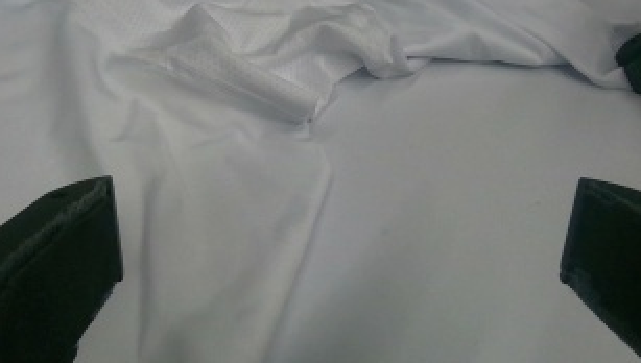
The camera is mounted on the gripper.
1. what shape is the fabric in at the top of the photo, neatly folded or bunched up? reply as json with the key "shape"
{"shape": "bunched up"}
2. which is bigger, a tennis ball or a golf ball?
a tennis ball is bigger than a golf ball.
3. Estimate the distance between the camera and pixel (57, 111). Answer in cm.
16.5 centimetres
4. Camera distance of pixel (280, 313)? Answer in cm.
14.1 centimetres
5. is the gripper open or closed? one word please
open
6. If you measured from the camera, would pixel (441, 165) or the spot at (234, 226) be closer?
the spot at (234, 226)
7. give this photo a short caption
white cloth below a robot gripper
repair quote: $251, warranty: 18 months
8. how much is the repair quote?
the repair quote is $251.
